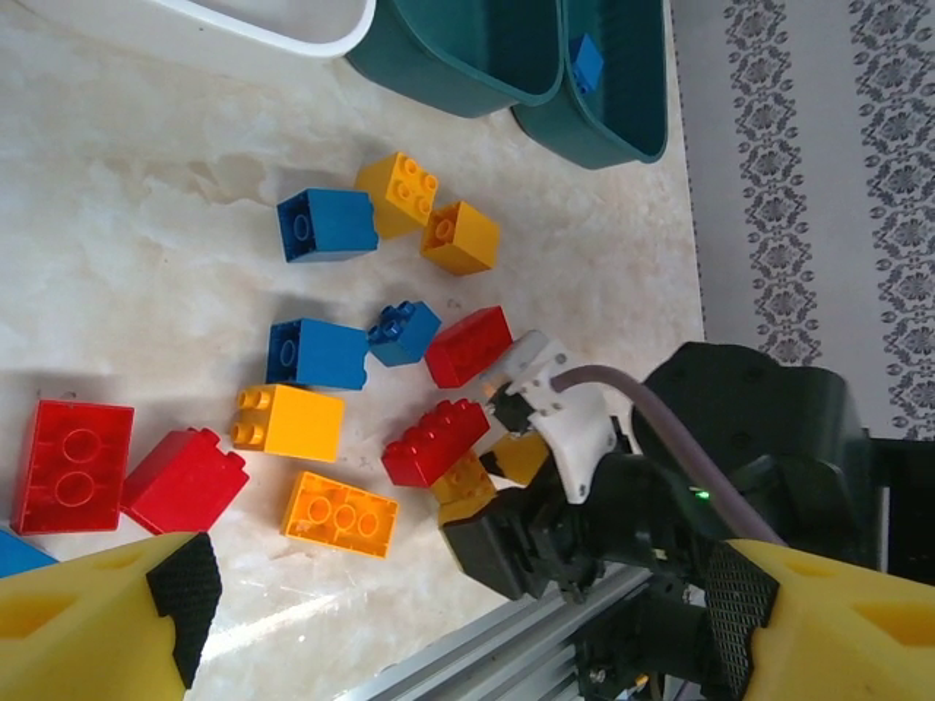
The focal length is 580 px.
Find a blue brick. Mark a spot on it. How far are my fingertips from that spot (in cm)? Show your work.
Where the fingertips would meet: pixel (462, 565), depth ≈ 9.4 cm
Blue brick: pixel (326, 225), depth ≈ 28.9 cm
Ahead = object depth − fingertip depth = 28.9 − 9.4 = 19.5 cm
Right of the fingertips ≈ -6.7 cm
Down from the fingertips ≈ -10.0 cm
Straight-line distance = √(ahead² + right² + down²) = √(19.5² + (-6.7)² + (-10.0)²) = 22.9 cm
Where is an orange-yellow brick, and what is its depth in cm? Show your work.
Position in the image: (336, 514)
Edge pixels: (333, 544), (348, 485)
Apparent size = √((348 − 333)² + (544 − 485)²) = 61 px
Real size ≈ 3.0 cm
Depth = focal length × real size ÷ apparent size = 580 × 3.0 ÷ 61 = 28.5 cm
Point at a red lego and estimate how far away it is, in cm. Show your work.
Position in the image: (73, 468)
Edge pixels: (63, 532), (81, 403)
Apparent size = √((81 − 63)² + (532 − 403)²) = 130 px
Real size ≈ 4.7 cm
Depth = focal length × real size ÷ apparent size = 580 × 4.7 ÷ 130 = 21.0 cm
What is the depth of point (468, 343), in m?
0.371
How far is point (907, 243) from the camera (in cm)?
62.7
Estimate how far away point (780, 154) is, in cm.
71.1
